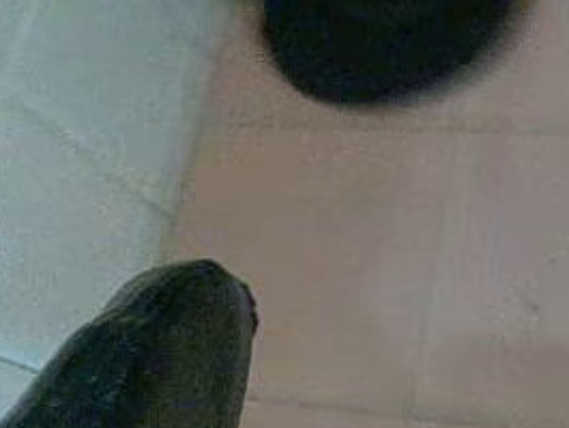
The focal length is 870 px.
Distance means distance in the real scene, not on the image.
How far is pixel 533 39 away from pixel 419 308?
11.28 inches

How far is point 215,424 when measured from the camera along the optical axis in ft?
0.281

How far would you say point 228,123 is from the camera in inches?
36.15

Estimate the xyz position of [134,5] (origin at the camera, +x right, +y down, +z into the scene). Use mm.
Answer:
(-132, -187, 837)

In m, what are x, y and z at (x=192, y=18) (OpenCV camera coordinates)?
(-0.088, -0.195, 0.918)

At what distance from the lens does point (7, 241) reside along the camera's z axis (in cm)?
71.6

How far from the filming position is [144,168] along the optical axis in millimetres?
882

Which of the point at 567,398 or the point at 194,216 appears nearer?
the point at 567,398

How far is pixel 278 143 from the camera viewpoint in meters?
0.888

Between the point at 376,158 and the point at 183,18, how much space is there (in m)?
0.241

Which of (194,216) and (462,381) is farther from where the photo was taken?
(194,216)

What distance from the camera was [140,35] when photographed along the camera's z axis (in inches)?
33.40

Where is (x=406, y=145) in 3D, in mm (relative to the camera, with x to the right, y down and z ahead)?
(118, -66, 834)

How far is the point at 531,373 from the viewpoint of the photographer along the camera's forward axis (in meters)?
0.711

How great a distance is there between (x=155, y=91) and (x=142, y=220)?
12.5cm

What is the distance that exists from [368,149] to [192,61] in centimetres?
21.1

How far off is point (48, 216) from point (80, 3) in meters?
0.177

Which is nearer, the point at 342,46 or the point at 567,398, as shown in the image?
the point at 567,398

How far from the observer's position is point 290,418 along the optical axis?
775mm

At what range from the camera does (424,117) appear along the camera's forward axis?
839 mm

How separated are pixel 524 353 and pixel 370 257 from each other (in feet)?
0.559
